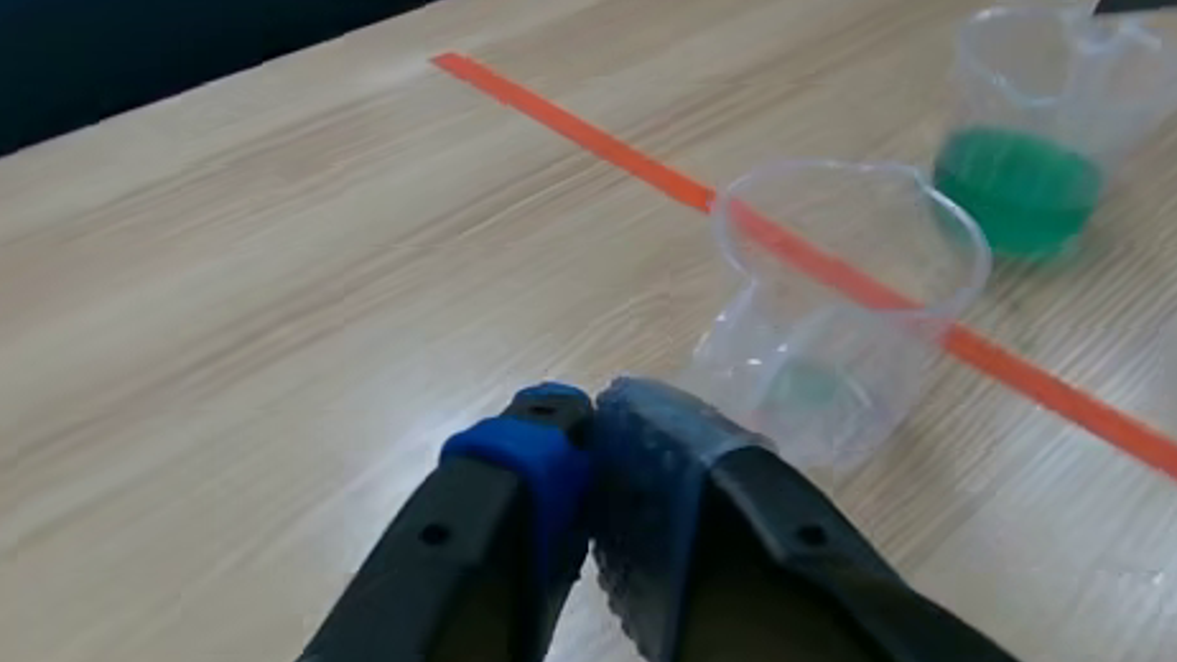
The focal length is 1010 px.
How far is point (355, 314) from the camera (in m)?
0.44
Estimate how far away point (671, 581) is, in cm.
9.2
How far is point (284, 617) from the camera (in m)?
0.33
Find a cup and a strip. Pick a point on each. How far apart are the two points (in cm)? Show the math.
Cup: pixel (1012, 159), depth ~ 44.4 cm
Strip: pixel (997, 362), depth ~ 42.9 cm
Gap in the image plane ~ 9.2 cm
Depth gap = 44.4 - 42.9 = 1.5 cm
Total distance = sqrt(gap in the image plane**2 + depth gap**2) = sqrt(9.2**2 + 1.5**2) = 9.3 cm
